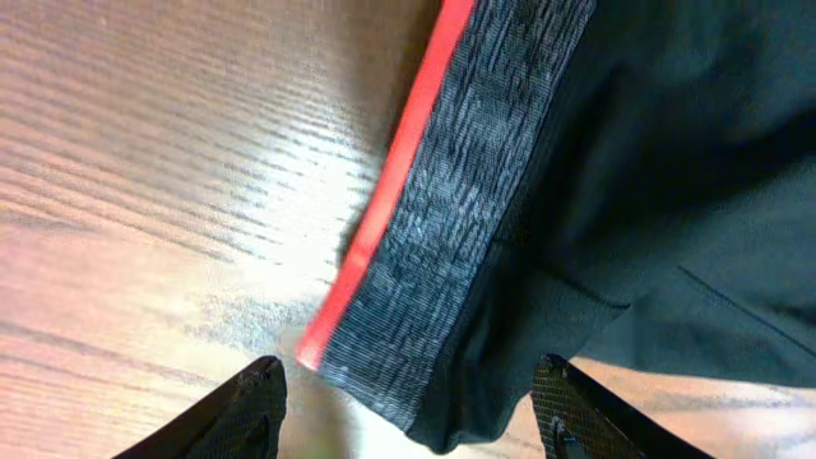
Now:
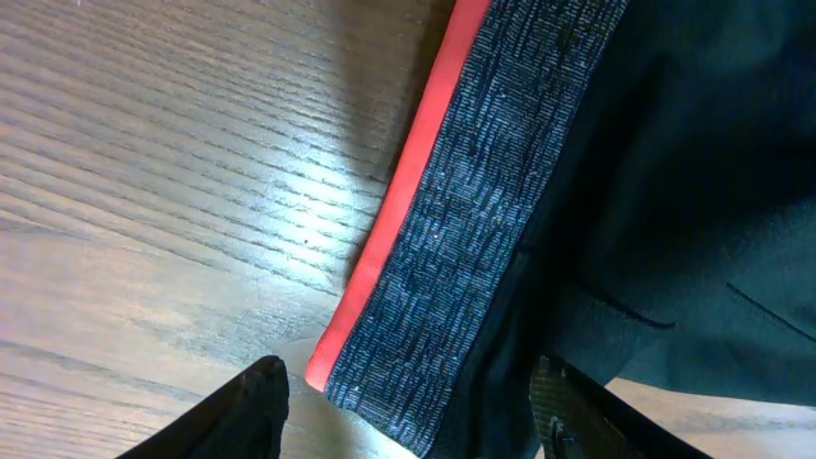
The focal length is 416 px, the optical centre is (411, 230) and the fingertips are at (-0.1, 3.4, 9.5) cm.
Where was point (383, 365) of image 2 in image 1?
[369, 346]
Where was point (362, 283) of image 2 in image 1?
[352, 273]
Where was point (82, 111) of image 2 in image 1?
[103, 117]
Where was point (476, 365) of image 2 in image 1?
[454, 347]
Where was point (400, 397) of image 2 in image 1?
[385, 376]
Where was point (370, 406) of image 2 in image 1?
[357, 384]
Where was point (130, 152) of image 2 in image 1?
[146, 154]
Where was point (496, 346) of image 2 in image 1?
[473, 328]
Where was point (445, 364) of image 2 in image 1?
[426, 346]
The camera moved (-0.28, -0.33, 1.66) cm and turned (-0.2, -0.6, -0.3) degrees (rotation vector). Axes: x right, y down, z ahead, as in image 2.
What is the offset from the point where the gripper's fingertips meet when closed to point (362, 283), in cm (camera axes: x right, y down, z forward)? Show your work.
Same point in image 1: (352, 273)
Lens distortion: small
Without the rotation = (352, 273) rotated by (0.2, 0.6, 0.3) degrees = (356, 271)
Disparity in y = 271 - 283 = -12 px
Pixels from centre = 271 - 230 = 41 px
Depth = (focal length * move down - pixels from centre * move ahead) / disparity = (416 * (-0.33) - 41 * 1.66) / (-12) = (-137.28 - 68.06) / (-12) = -205.34 / (-12) = 17.1 cm
Right of the camera = (x - centre x) * depth / focal length = (362 - 411) * 17.1 / 416 = -2.0 cm
Down from the camera = (y - centre y) * depth / focal length = (283 - 230) * 17.1 / 416 = 2.2 cm
Offset = (right, down, depth) - fingertips = (-2.0, 2.2, 17.1) - (-0.1, 3.4, 9.5) = (-1.9, -1.2, 7.6) cm
Would closing now pinch that exact spot? no
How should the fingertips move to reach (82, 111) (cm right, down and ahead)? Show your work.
Same point in image 1: (103, 117)
Lens distortion: small
Without the rotation = (103, 117) rotated by (0.2, 0.6, 0.3) degrees = (110, 115)
Disparity in x = 110 - 82 = 28 px
Pixels from centre = 110 - 411 = -301 px
Depth = (focal length * move right - pixels from centre * move ahead) / disparity = (416 * (-0.28) - (-301) * 1.66) / 28 = (-116.48 - (-499.66)) / 28 = 383.18 / 28 = 13.7 cm
Right of the camera ≈ -11.0 cm
Down from the camera ≈ -4.0 cm
Offset = (right, down, depth) - fingertips = (-11.0, -4.0, 13.7) - (-0.1, 3.4, 9.5) = (-10.9, -7.4, 4.2) cm
Would closing now pinch that exact spot? no
